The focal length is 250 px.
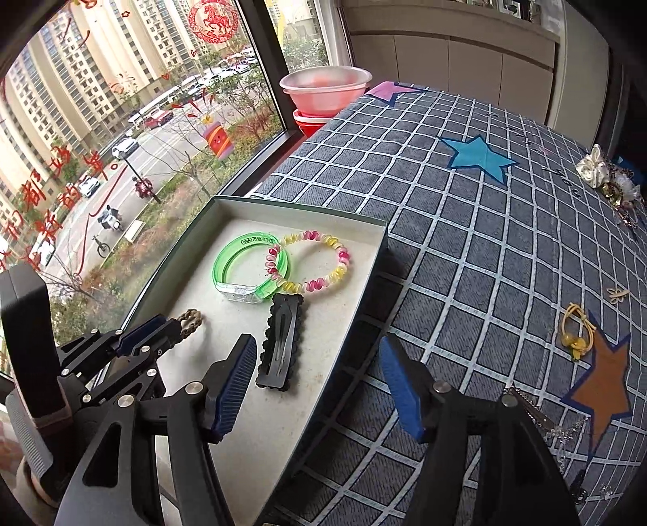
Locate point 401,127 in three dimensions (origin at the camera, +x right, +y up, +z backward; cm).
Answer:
(13.6, 23.9, -33.1)

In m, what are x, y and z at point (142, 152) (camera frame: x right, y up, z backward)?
(-0.588, 0.416, -0.607)

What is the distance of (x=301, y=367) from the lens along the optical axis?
0.598 ft

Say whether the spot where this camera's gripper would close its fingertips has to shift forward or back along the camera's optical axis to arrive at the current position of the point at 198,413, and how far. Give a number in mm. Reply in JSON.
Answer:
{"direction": "back", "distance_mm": 64}

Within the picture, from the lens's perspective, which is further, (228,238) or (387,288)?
(228,238)

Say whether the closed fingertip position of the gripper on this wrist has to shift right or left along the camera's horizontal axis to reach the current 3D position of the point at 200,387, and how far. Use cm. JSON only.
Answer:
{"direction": "left", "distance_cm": 4.1}

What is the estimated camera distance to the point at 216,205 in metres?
0.277

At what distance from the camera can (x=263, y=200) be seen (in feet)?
0.800

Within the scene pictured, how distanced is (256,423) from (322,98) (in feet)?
3.361

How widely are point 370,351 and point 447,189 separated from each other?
20.1 cm

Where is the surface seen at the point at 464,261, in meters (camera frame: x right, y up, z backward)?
(0.135, 0.013, -0.199)

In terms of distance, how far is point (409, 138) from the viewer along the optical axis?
0.310 metres

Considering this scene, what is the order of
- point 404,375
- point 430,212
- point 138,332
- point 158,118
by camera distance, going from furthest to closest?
point 158,118
point 430,212
point 138,332
point 404,375

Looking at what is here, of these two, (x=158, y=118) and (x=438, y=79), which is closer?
(x=158, y=118)

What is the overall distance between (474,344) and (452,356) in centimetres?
2.2

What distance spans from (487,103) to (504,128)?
14.0 centimetres

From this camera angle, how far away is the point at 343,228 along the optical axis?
0.729 ft

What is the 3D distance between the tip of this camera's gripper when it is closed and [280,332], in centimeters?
7.1

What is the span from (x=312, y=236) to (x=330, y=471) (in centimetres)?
20.0

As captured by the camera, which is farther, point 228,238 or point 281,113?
point 281,113

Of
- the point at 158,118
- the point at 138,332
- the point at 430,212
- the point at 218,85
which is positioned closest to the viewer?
the point at 138,332

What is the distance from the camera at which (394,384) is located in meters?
0.092

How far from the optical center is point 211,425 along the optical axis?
0.203ft

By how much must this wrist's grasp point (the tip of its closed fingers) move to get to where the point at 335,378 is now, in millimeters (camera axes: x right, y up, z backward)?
(13, -40, -48)

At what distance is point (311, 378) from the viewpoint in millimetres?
177

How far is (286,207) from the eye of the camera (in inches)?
9.33

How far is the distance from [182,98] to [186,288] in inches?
33.00
